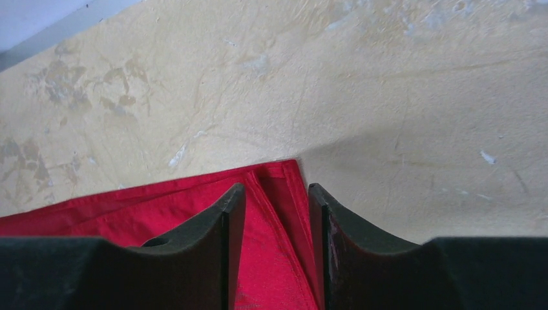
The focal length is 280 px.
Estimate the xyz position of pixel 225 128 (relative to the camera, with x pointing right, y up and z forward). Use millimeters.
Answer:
(-36, 21, 190)

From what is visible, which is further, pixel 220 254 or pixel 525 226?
pixel 525 226

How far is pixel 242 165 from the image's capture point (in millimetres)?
190

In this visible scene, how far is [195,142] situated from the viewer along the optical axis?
0.664ft

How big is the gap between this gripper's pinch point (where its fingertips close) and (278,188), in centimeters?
3.1

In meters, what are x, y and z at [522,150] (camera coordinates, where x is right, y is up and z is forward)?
(0.112, 0.004, 0.128)

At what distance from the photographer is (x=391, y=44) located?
14.3 centimetres

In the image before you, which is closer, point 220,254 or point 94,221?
point 220,254

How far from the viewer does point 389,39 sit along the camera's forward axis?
0.469 ft

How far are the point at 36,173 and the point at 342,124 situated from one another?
1.053 ft

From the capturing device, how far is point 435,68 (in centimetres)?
13.7

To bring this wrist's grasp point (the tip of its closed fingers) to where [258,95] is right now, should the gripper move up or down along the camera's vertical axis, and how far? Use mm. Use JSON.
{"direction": "up", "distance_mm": 55}

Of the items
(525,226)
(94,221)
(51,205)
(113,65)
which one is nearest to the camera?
(525,226)

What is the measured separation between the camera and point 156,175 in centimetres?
22.2

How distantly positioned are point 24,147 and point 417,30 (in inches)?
14.76

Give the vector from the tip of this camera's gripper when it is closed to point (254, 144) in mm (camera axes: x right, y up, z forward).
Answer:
(-15, 25, 34)

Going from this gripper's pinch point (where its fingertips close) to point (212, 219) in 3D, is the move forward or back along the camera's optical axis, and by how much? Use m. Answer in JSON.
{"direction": "back", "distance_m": 0.056}

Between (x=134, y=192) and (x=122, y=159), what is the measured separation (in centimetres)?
3.0

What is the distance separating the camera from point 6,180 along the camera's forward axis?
0.316 metres

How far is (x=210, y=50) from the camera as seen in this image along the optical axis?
18.6cm

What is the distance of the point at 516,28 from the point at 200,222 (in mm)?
155

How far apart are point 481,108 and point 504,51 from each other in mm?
26

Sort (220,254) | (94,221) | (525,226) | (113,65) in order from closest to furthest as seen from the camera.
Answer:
(220,254)
(525,226)
(113,65)
(94,221)

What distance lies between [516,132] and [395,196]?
0.062m

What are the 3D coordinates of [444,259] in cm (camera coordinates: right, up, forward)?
(2.0, -1.2, 3.3)

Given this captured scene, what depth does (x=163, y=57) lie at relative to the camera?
0.202 metres

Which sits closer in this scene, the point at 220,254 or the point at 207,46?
the point at 220,254
